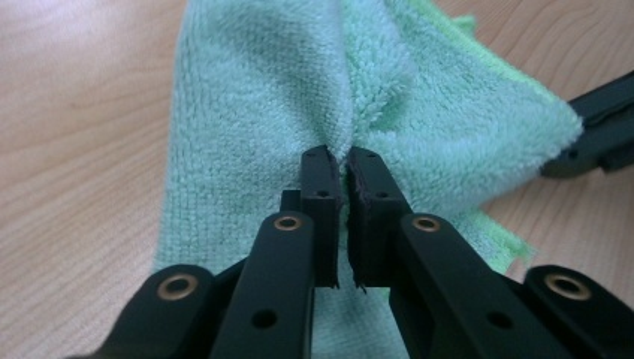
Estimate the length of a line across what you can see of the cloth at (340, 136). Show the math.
Physical size ~ 13.5 cm
Endpoints: (171, 136), (574, 136)
Size in pixels = 574 - 171 = 403 px
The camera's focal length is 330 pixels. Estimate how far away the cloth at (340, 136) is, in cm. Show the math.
Distance from the camera = focal length * physical size / size in pixels = 330 * 13.5 / 403 = 11.1 cm
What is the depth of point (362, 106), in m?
0.109
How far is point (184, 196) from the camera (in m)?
0.098
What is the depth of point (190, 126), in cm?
10.4
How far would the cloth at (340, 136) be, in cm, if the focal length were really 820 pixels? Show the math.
Distance from the camera = focal length * physical size / size in pixels = 820 * 13.5 / 403 = 27.5 cm
